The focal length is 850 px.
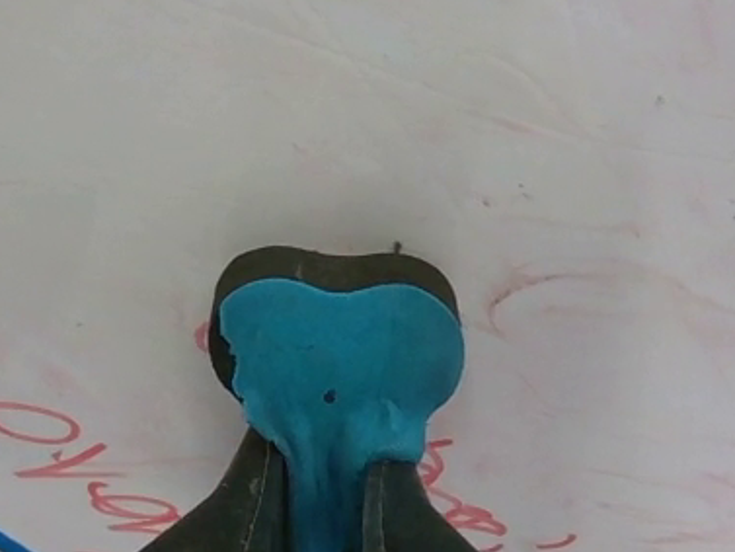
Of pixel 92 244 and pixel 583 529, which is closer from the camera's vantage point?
pixel 92 244

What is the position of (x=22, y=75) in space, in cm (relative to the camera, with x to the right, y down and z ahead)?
(-4.6, -2.6, 11.4)

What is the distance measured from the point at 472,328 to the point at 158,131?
0.058 m

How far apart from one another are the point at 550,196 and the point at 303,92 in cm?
3.9

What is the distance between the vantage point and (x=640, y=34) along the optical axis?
0.364ft

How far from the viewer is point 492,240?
130 mm

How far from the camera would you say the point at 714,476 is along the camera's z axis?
0.547 ft

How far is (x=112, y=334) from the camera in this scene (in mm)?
144

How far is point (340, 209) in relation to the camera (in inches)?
4.99

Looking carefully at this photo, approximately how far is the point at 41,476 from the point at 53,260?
5.5 centimetres

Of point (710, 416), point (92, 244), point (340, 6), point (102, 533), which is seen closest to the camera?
point (340, 6)

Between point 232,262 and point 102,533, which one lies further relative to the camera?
point 102,533

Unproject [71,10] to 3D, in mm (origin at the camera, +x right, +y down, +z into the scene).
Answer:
(-37, -33, 109)

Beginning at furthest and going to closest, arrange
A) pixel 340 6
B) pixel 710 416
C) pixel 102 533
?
1. pixel 102 533
2. pixel 710 416
3. pixel 340 6

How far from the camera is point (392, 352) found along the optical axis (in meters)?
0.122

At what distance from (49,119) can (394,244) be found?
0.052 m

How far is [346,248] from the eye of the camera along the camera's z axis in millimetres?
131

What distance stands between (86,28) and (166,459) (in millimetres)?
86

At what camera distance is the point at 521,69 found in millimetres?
113

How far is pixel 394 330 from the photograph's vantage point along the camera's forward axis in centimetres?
12.1

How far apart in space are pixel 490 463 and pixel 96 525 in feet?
0.278

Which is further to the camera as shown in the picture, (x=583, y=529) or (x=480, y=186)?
(x=583, y=529)

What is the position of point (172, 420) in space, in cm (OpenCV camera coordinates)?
(-3.6, 2.7, 15.6)
